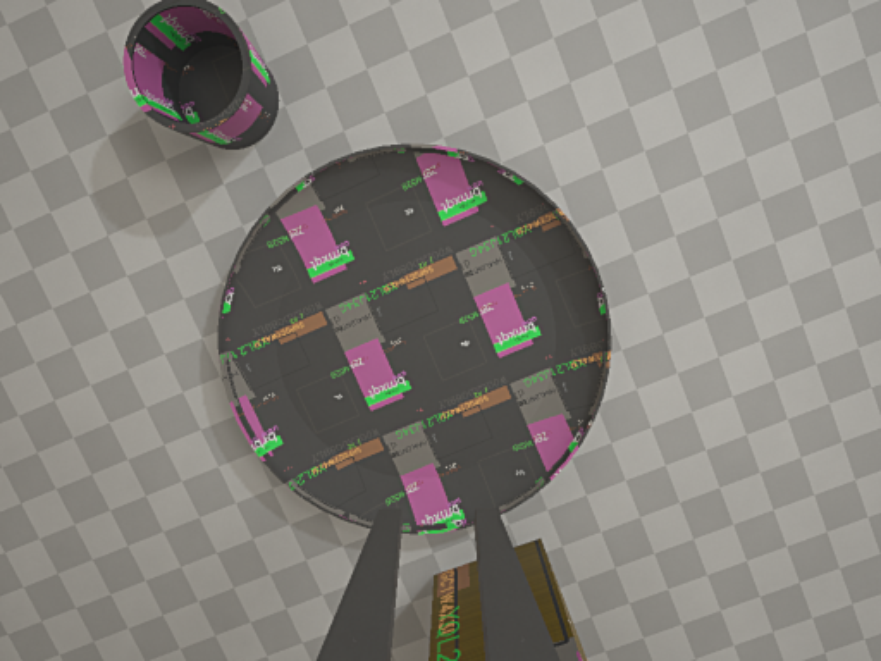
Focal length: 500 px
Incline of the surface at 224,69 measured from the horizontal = 0°
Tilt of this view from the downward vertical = 7°
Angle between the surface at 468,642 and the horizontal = 90°
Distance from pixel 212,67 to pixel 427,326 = 163 millimetres
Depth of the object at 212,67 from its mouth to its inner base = 33 millimetres
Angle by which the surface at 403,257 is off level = 0°
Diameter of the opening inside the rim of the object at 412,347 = 192 millimetres
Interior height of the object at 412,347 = 14 millimetres
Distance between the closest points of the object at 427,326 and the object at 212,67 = 31 millimetres
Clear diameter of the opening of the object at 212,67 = 47 millimetres
